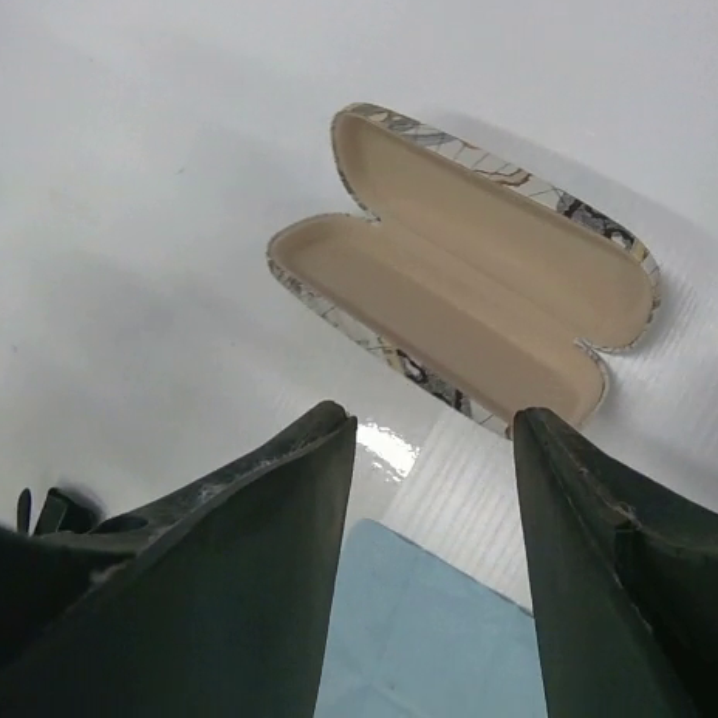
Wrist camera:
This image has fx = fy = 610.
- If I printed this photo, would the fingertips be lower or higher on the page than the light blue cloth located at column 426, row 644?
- higher
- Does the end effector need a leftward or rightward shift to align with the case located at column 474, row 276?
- right
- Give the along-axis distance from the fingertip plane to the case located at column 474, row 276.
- about 12.1 cm
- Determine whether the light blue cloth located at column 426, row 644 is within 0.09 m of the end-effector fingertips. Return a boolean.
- false
